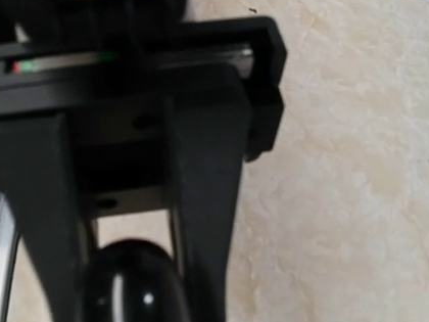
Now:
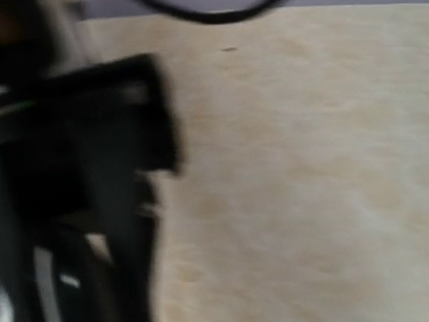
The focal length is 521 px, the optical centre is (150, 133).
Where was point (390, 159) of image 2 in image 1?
[395, 148]
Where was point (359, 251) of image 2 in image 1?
[357, 232]
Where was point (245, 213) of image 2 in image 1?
[253, 177]
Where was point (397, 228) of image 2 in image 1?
[395, 216]
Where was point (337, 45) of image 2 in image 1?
[356, 25]
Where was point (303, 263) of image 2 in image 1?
[305, 235]
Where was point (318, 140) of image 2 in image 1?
[329, 117]
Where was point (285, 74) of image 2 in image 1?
[303, 45]
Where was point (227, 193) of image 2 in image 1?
hidden
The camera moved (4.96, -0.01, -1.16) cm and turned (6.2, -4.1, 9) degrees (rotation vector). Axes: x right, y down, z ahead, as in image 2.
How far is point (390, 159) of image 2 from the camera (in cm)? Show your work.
Same point in image 1: (395, 148)
Lens distortion: too large to triangulate
Depth by eye ~ 49.6 cm
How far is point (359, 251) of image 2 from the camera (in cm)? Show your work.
Same point in image 1: (357, 232)
Lens distortion: too large to triangulate
Depth by eye ~ 42.8 cm
